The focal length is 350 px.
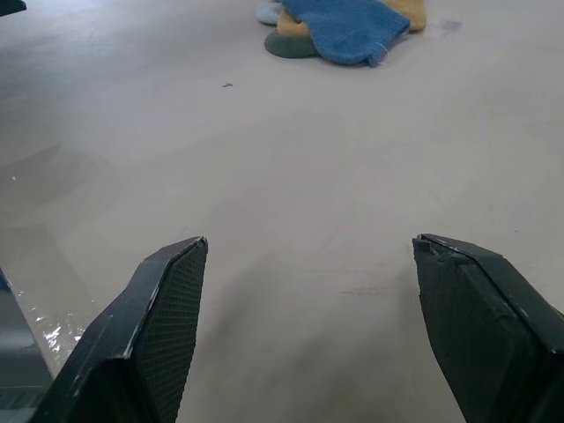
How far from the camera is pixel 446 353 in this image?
0.078 meters

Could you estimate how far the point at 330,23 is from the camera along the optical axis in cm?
29.5

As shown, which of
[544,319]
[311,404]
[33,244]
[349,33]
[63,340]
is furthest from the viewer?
[349,33]

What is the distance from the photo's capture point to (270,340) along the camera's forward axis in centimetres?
11.6

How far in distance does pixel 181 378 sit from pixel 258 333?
0.046 meters

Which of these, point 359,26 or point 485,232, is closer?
point 485,232

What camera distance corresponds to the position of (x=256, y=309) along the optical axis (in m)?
0.125

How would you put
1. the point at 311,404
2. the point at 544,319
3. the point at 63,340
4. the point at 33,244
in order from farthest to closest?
the point at 33,244, the point at 63,340, the point at 311,404, the point at 544,319

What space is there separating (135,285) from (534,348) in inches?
2.85

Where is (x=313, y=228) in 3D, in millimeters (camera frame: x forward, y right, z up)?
(153, 16, -7)

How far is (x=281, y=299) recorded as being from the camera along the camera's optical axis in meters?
0.128

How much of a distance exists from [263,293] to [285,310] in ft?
0.037

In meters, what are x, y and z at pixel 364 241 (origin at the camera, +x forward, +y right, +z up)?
(0.146, 0.037, -0.012)

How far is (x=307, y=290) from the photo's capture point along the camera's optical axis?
13.0cm

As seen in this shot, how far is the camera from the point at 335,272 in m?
0.135

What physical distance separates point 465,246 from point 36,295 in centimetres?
16.0

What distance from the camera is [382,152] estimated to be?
19.2cm

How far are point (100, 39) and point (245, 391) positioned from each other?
0.411 metres

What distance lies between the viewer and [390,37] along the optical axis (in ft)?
0.934

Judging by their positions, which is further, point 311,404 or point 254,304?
point 254,304

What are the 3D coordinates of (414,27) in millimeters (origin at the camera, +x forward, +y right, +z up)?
(314, 125, 169)

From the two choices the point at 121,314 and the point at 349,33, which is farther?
the point at 349,33

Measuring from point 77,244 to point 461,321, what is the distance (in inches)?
6.31
